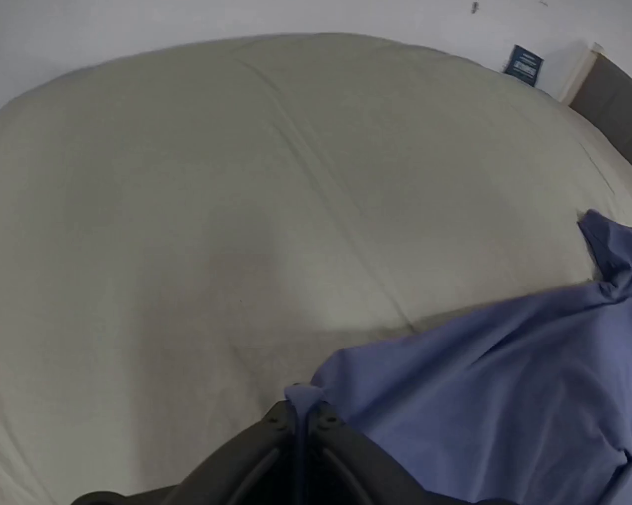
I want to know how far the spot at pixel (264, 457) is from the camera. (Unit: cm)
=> About 6.5 cm from the camera.
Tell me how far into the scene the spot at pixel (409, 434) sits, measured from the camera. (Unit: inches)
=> It's roughly 5.3 in from the lens.
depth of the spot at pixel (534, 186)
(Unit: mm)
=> Its depth is about 314 mm.
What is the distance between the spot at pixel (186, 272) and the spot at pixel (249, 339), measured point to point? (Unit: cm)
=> I'd say 7.0 cm.
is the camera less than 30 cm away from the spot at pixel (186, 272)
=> yes
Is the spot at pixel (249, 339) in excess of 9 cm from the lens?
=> yes
